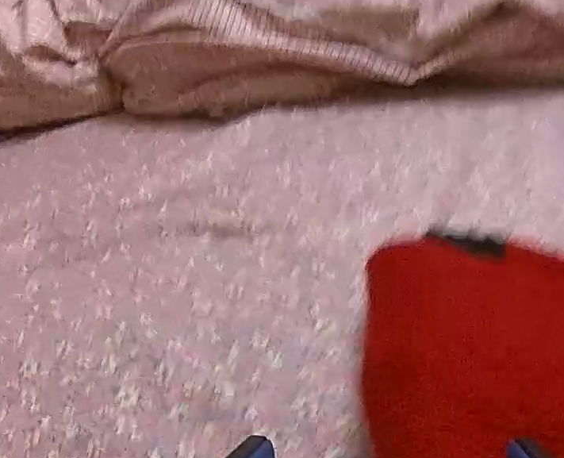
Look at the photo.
(1) Looking at this photo, what's the depth of the surface at (291, 129) (cm)?
Solution: 50.7 centimeters
(2) Looking at this photo, what's the depth of the surface at (203, 37) (cm)?
Solution: 53.4 centimeters
(3) Looking at this photo, what's the depth of the surface at (505, 217) (cm)?
Solution: 33.6 centimeters
(4) Looking at this photo, what's the depth of the surface at (90, 368) (cm)?
Solution: 27.7 centimeters
(5) Looking at this photo, what's the depth of the surface at (101, 33) (cm)?
Solution: 63.8 centimeters
(6) Looking at this photo, what's the depth of the surface at (106, 400) (cm)?
Solution: 25.3 centimeters
(7) What's the range from the camera to the surface at (531, 195) (cm)?
Solution: 35.4 centimeters
